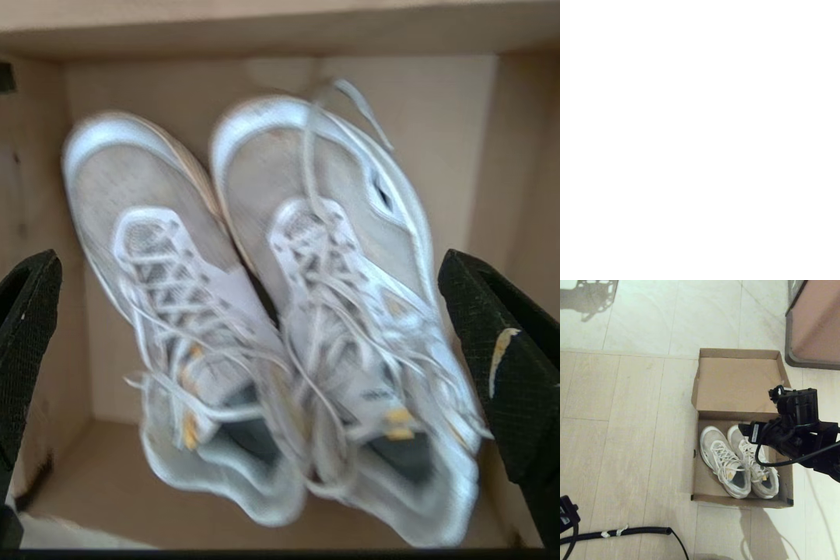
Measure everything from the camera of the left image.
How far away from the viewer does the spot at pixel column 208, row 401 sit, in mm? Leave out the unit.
280
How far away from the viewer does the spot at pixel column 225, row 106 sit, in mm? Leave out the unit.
339
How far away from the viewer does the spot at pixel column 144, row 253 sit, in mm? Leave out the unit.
315
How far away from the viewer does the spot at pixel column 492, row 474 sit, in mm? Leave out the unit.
378
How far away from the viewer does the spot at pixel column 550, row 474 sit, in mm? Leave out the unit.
85
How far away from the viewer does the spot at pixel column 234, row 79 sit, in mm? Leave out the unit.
334
